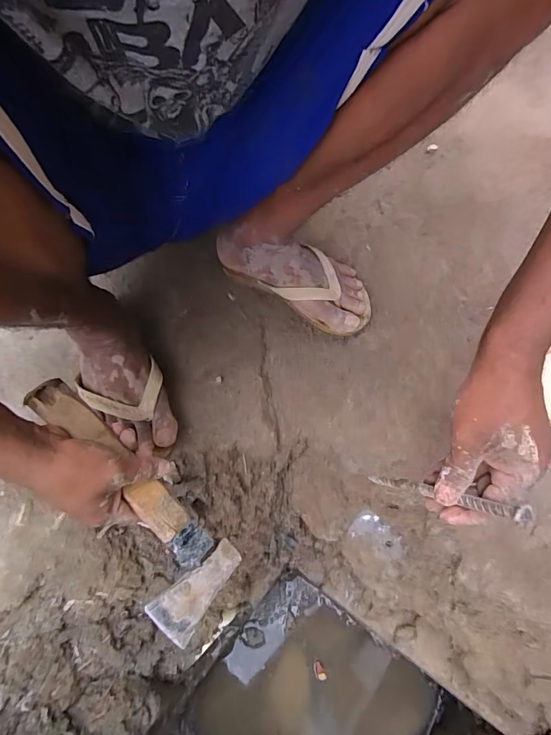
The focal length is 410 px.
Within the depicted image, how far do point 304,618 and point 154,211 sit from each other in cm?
81.4

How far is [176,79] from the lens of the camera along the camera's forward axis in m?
0.258

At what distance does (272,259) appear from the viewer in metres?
0.533

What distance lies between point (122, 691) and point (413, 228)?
0.767 meters

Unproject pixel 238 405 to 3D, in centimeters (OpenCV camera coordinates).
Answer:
(-4.8, 5.2, 53.9)

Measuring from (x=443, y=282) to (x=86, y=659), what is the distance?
686mm

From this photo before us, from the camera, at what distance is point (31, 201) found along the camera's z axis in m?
0.233

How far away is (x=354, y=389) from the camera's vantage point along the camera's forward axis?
0.544 m

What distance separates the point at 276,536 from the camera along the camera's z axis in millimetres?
587

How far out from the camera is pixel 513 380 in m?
0.294

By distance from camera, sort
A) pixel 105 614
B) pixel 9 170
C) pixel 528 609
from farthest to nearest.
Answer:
1. pixel 105 614
2. pixel 528 609
3. pixel 9 170

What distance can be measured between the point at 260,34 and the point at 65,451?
328 mm

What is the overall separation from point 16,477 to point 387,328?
0.468 meters

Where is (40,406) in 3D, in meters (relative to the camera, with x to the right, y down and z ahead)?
(-0.211, 0.036, 0.365)

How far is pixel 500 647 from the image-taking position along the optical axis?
49.0 centimetres

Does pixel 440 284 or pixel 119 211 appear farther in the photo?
pixel 440 284

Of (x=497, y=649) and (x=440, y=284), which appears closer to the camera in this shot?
(x=497, y=649)

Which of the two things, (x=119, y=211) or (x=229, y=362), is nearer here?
(x=119, y=211)

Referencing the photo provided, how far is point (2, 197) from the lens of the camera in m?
0.212

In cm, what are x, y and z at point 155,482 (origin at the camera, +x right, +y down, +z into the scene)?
(-11.9, 11.5, 40.3)

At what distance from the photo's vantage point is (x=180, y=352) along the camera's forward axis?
1.858 ft

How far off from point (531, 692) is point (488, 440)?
1.307ft

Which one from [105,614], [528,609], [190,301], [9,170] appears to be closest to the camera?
[9,170]
